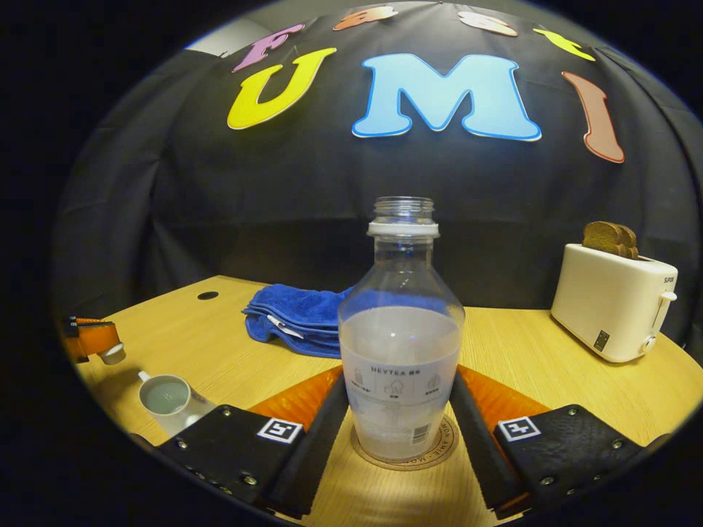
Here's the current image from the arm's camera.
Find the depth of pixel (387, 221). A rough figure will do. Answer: Pixel (387, 221) sits about 10cm away.
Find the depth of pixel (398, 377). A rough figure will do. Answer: Pixel (398, 377) sits about 9cm away.
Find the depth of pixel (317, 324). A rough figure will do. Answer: Pixel (317, 324) sits about 29cm away.
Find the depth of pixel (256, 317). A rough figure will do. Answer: Pixel (256, 317) sits about 34cm away.
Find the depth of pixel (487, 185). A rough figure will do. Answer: Pixel (487, 185) sits about 32cm away.
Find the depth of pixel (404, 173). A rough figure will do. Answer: Pixel (404, 173) sits about 37cm away.
